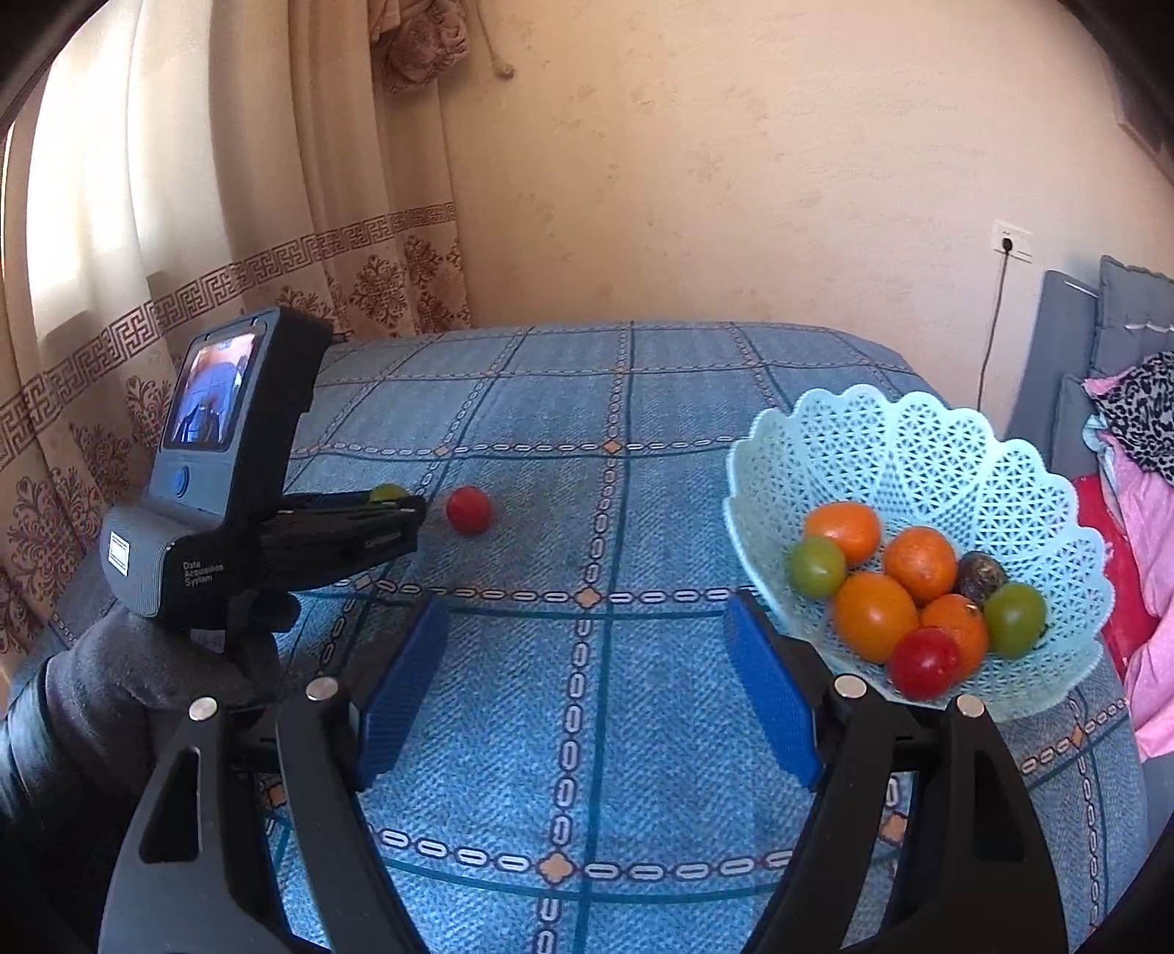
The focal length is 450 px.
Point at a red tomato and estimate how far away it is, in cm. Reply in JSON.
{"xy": [470, 511], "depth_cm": 24.8}
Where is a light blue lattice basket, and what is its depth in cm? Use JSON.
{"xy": [923, 461], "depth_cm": 22.3}
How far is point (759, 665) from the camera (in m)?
0.090
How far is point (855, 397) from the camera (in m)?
0.236
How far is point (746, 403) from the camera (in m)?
0.335
